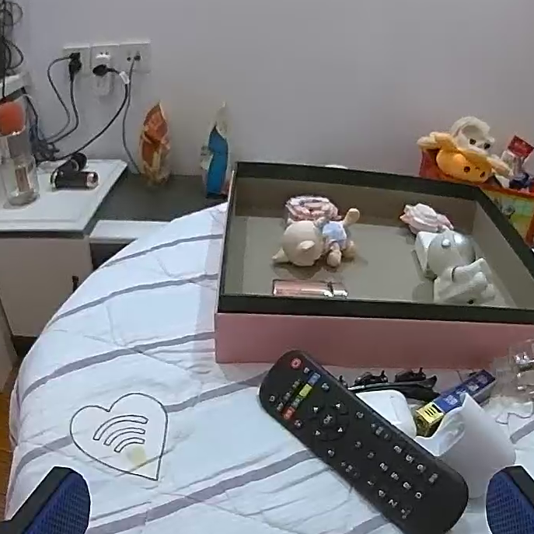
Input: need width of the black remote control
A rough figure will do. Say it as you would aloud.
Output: Four centimetres
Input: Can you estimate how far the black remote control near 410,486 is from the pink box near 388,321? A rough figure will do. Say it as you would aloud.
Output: Twelve centimetres
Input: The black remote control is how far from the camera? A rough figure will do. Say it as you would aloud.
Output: Twenty-five centimetres
